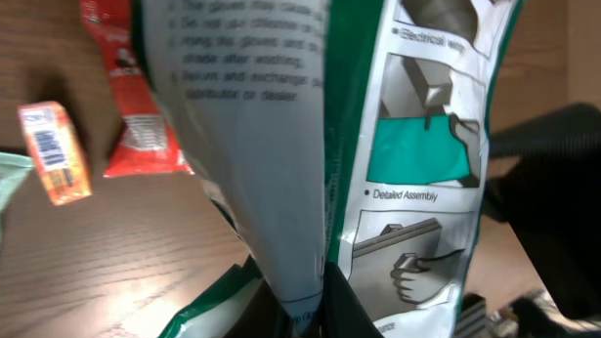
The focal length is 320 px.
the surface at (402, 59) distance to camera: 9.1cm.
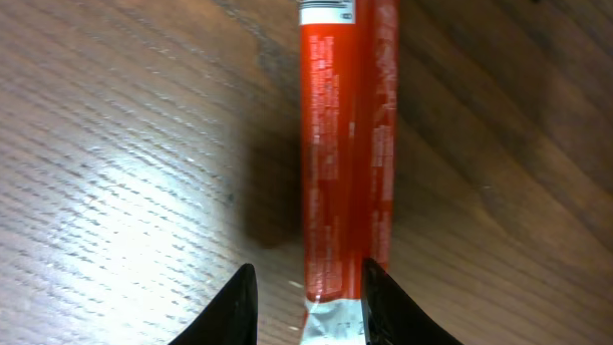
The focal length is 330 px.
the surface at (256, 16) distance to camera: 9.3cm.
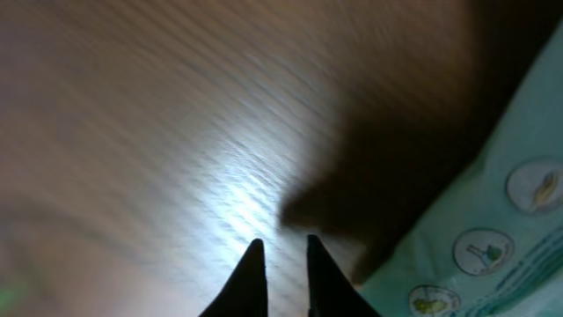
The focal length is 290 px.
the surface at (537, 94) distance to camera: 7.5cm.
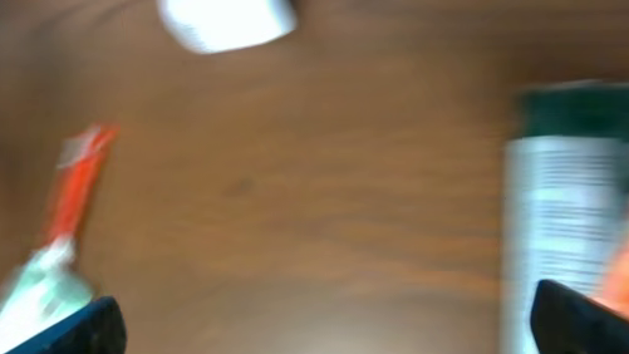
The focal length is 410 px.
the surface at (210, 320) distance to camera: 35.3cm.
